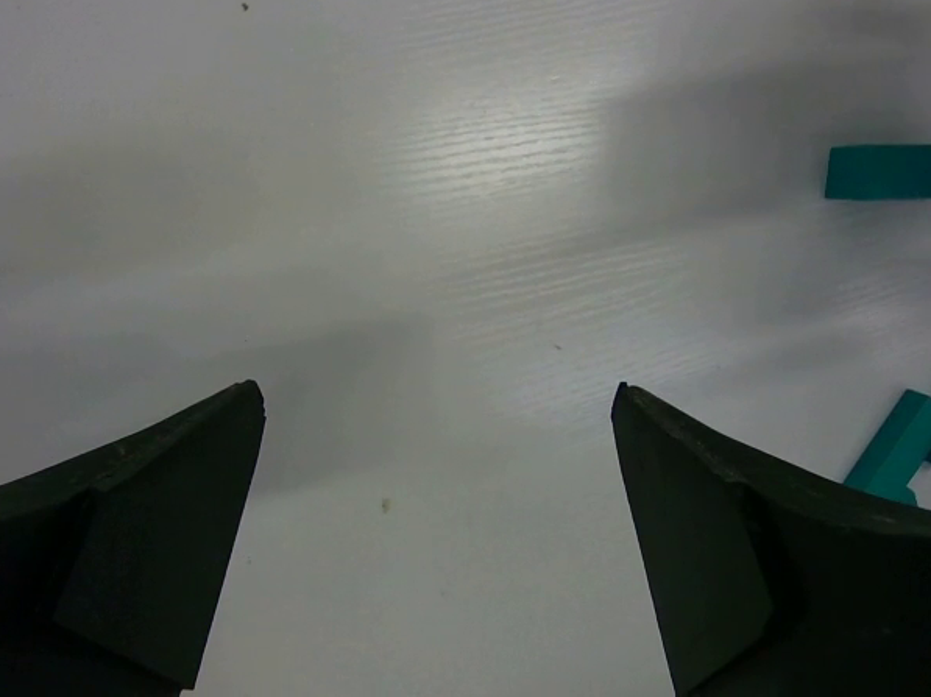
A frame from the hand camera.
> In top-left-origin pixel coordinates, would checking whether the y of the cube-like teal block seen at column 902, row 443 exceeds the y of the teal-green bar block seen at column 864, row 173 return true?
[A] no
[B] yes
B
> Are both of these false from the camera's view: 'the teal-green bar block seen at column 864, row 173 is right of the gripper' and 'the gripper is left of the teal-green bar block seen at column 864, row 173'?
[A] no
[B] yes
A
